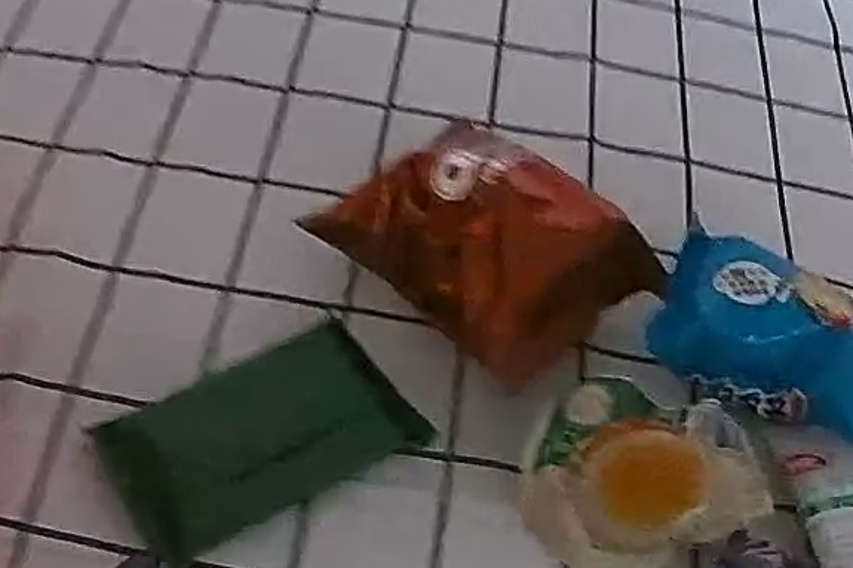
- When the wrist drifts right in the image from above the blue cookie packet at x=755, y=329, is it going toward or away from the green packet at x=294, y=417?
- Away from.
- In Hebrew reading order, which of the green packet at x=294, y=417 or the blue cookie packet at x=755, y=329 would be read last?
- The green packet.
- In a top-to-bottom list of what's in the photo, would the green packet at x=294, y=417 be placed ahead of the blue cookie packet at x=755, y=329?
- No.
